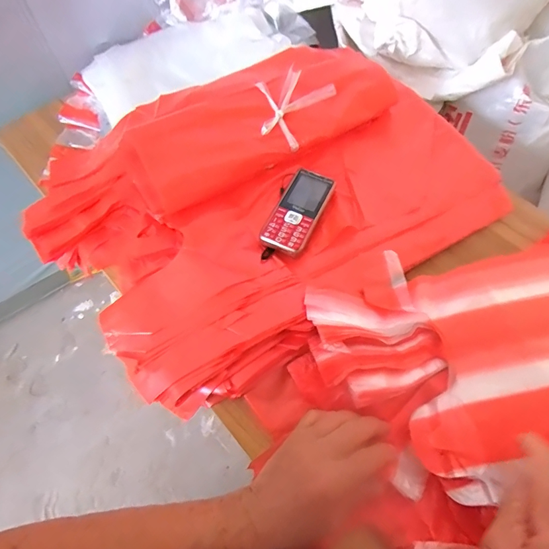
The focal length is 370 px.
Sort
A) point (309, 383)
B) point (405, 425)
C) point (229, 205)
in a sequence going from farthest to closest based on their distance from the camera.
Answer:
1. point (229, 205)
2. point (309, 383)
3. point (405, 425)

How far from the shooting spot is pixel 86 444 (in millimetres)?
779

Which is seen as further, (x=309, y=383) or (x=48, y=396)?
(x=48, y=396)

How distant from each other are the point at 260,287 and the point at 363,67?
345mm

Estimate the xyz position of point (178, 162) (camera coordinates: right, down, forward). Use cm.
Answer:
(-11.4, -13.4, 44.6)

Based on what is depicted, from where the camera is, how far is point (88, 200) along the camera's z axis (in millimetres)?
477

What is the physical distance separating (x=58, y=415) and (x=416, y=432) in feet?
2.465

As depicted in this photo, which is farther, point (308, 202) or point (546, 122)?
point (546, 122)

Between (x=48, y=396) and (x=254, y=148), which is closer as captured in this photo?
(x=254, y=148)

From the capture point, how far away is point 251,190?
0.476 m

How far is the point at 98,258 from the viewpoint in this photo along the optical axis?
0.473 m

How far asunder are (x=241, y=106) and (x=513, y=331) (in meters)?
0.399

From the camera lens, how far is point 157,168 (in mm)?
437

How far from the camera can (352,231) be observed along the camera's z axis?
45.1cm

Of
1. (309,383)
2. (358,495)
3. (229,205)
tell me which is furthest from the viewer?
(229,205)

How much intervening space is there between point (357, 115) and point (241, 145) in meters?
0.169

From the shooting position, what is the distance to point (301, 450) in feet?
1.090

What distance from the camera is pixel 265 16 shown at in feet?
2.064

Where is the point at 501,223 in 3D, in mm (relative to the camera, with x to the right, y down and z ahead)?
(300, -67, 496)

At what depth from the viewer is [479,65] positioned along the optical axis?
0.561 m

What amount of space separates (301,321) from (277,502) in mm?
167

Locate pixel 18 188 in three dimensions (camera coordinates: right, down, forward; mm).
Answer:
(-585, -197, 854)

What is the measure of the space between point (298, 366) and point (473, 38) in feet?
1.918
